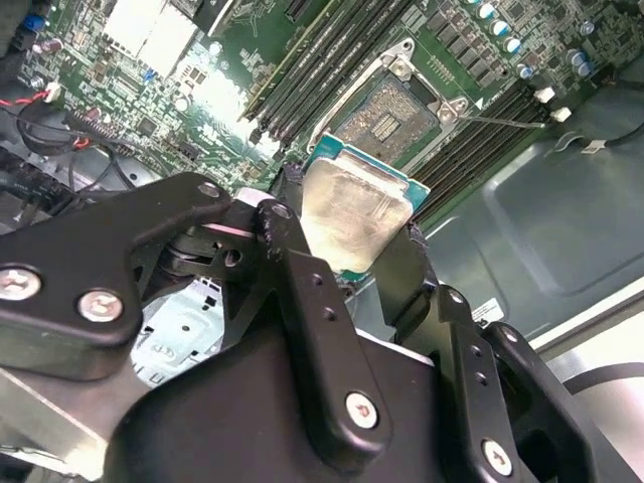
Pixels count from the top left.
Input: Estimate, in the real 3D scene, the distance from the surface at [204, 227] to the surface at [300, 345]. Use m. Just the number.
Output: 0.043
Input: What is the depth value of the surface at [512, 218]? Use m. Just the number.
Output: 0.272
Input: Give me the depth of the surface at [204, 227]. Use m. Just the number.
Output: 0.098
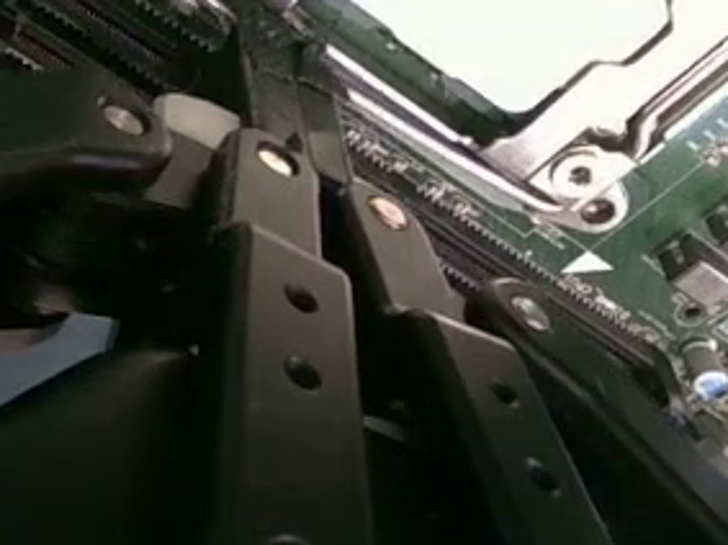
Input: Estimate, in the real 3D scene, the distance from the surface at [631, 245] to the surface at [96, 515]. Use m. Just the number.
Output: 0.135
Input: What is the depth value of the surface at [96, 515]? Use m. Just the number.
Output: 0.071
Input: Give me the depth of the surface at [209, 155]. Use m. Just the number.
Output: 0.122
